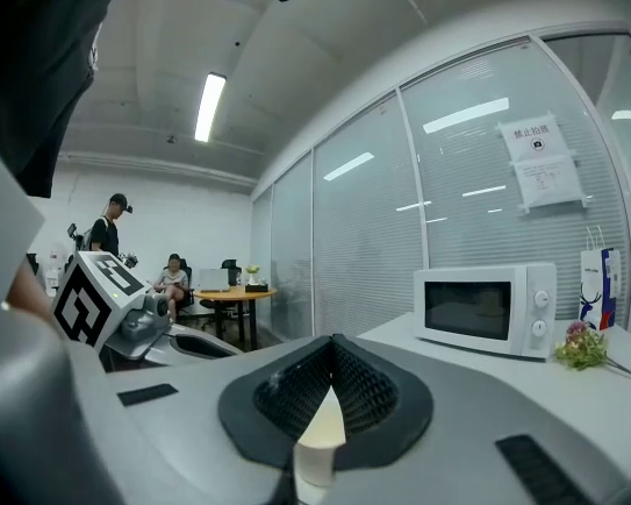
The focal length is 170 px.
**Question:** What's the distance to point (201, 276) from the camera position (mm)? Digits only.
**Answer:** 1689

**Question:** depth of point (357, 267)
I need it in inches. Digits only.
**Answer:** 49

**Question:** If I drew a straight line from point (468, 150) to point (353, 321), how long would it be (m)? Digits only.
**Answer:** 1.30

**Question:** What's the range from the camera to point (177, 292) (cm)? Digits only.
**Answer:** 224

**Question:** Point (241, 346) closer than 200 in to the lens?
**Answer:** yes

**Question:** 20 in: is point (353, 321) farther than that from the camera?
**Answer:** yes

